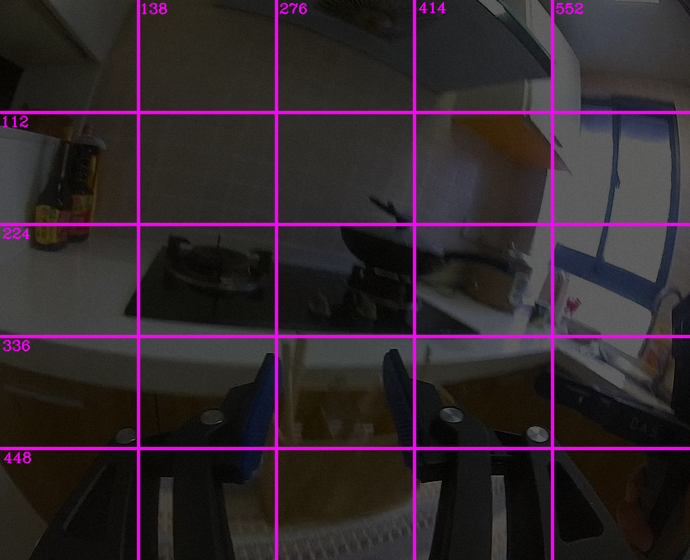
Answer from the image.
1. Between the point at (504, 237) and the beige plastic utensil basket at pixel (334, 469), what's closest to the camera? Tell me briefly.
The beige plastic utensil basket at pixel (334, 469), by the look of it.
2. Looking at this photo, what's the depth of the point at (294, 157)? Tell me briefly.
Depth: 84.2 cm.
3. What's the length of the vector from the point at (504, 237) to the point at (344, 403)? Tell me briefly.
The distance is about 141.4 cm.
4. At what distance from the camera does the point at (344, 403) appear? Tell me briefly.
It's roughly 27.3 cm from the lens.
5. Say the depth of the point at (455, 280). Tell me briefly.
The camera is 128.9 cm from the point at (455, 280).
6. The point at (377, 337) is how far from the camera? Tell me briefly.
Its depth is about 50.4 cm.
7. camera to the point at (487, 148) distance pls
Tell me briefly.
Close to 117.4 cm.
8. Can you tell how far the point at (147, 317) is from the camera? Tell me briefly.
33.1 cm or so.
